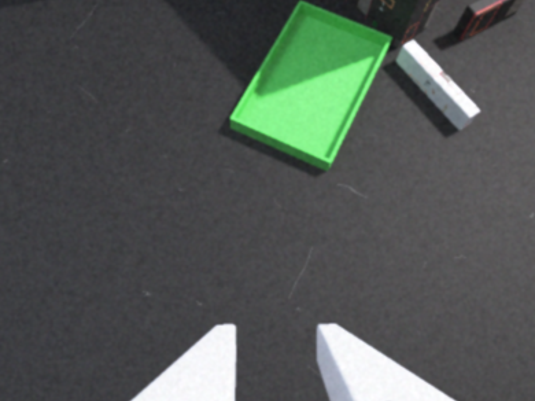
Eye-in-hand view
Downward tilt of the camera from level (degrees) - 66°
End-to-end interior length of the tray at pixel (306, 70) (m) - 0.106 meters
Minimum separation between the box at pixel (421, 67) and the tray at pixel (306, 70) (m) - 0.009 meters
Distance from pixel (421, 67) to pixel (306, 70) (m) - 0.077 meters
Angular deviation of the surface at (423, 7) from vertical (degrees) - 0°
